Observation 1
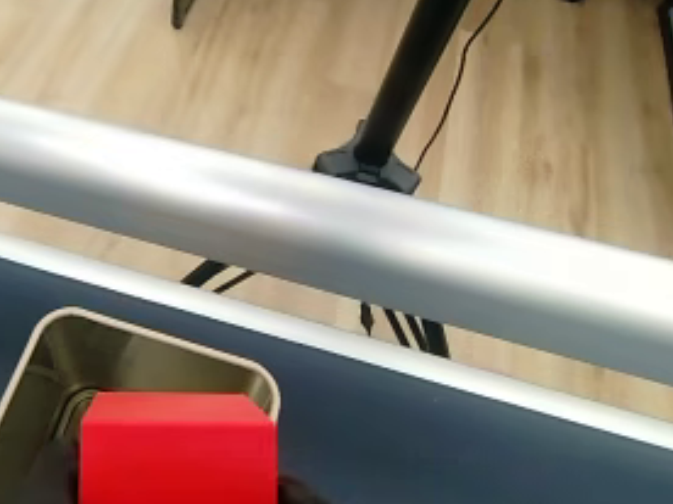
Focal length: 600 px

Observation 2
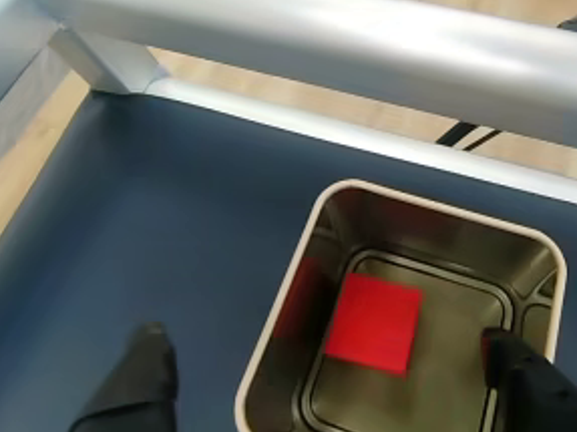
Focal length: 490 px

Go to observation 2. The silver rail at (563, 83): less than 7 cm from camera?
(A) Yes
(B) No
B

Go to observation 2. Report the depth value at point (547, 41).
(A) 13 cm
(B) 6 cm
A

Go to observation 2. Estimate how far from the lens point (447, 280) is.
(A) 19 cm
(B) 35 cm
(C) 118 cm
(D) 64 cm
A

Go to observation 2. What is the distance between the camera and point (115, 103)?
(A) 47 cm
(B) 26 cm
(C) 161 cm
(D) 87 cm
B

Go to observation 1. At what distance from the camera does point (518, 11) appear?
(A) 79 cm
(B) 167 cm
B

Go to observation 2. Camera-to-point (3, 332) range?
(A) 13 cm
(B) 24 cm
B

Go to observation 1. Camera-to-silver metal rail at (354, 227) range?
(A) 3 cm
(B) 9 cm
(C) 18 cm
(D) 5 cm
C

